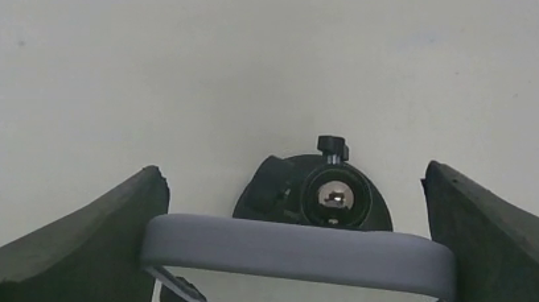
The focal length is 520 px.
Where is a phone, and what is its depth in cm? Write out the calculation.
Location: (297, 248)
Opposite edges: (141, 265), (453, 293)
Span in pixels = √((453 - 141)² + (293 - 265)²) = 313 px
Real span ≈ 6.9 cm
Distance = focal length × real span / span in pixels = 520 × 6.9 / 313 = 11.5 cm
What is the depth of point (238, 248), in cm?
10.9
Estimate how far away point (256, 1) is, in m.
0.41
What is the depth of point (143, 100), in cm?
38.0
